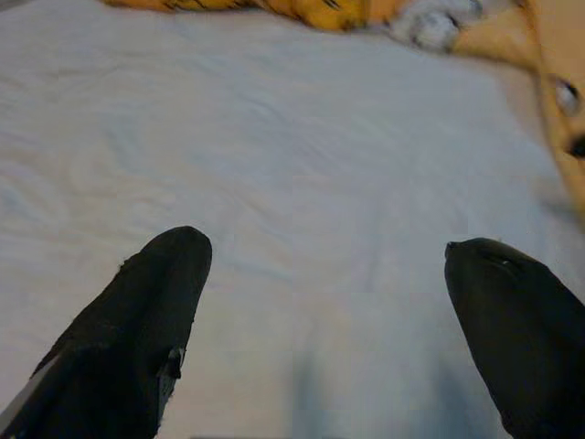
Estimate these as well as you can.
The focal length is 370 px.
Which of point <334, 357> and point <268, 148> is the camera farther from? Point <268, 148> sits farther back.
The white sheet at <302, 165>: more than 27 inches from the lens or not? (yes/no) No.
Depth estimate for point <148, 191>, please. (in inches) About 13.0 inches.
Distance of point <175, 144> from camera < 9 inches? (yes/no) No.
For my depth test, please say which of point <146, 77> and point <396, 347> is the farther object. It's point <146, 77>.
